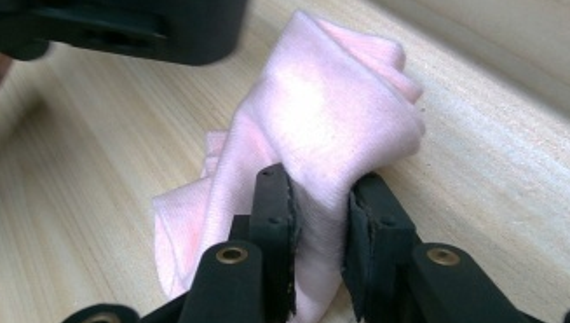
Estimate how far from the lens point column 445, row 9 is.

About 4.9 in

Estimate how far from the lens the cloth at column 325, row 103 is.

About 3.4 in

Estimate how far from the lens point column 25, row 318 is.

About 5.9 in

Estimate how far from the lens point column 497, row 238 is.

About 3.9 in

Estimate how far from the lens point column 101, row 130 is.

About 6.5 in

